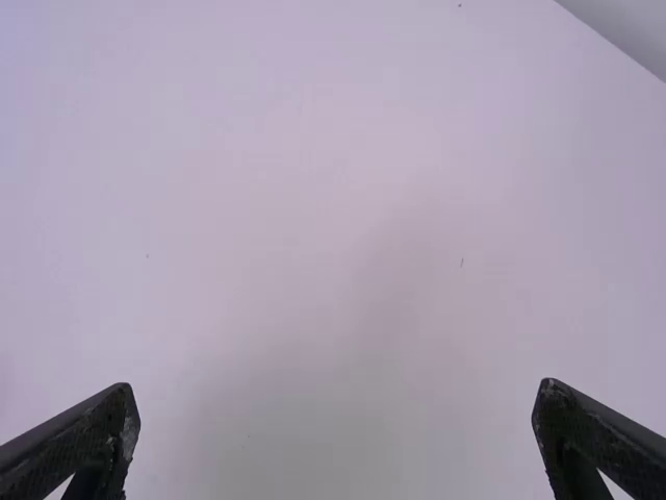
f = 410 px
Estimate the distance between the camera and point column 108, row 148. In centimetres, please.
20.7
What's the z-distance of point column 432, row 441 from the camera in centimetres?
19.5
depth of point column 220, row 77
In centimetres, please.
22.7
Estimate depth: point column 306, row 68. In centimetres, please.
23.8
depth of point column 573, row 251
In centimetres, please.
23.5
What's the 3D distance point column 306, row 68 to point column 432, row 441 in centimetres?
21.3
Please report the distance between the lens and point column 631, row 336. In centimetres, please.
22.6
